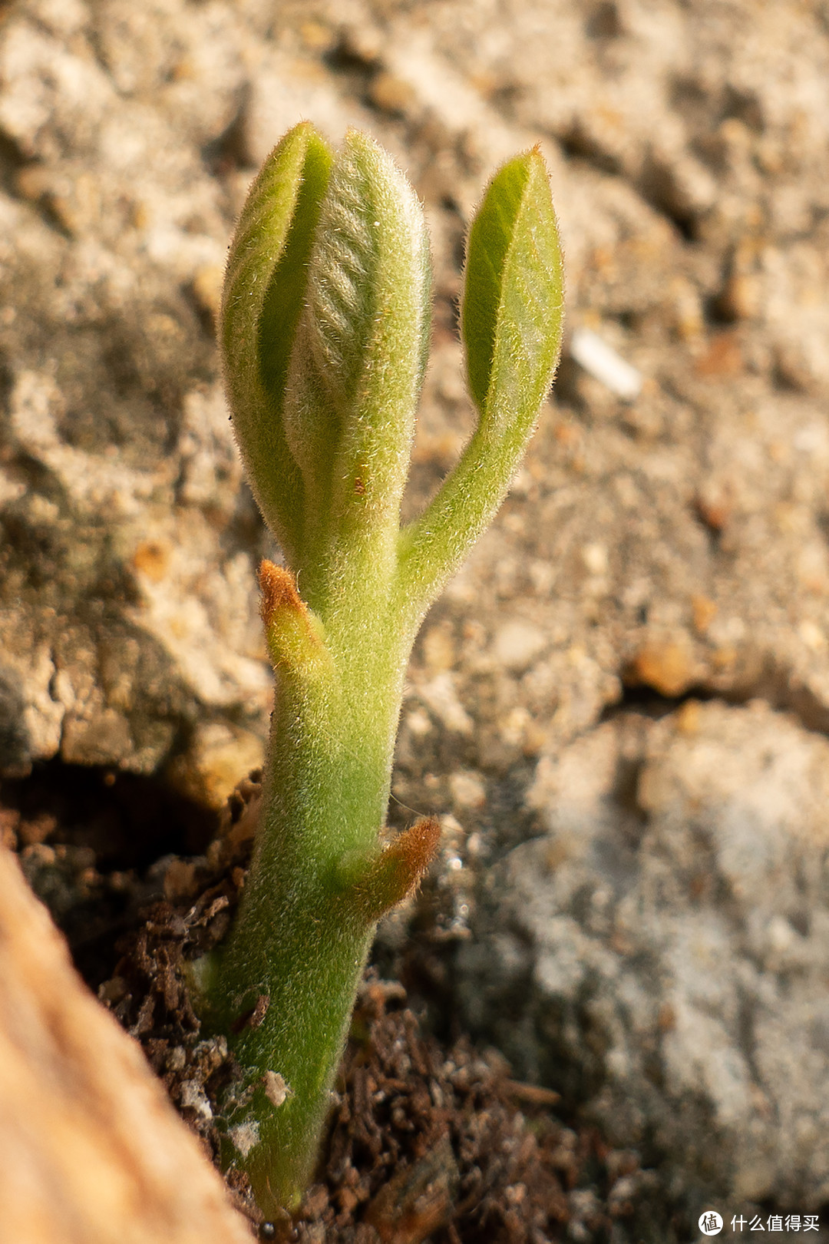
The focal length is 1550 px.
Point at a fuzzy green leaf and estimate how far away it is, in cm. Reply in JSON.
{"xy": [496, 368], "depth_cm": 6.5}
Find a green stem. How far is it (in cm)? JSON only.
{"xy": [306, 894], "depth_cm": 6.6}
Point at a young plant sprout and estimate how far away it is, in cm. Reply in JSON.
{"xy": [347, 577], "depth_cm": 6.6}
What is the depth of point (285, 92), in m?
0.097
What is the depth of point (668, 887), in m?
0.085
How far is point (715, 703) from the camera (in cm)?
9.3
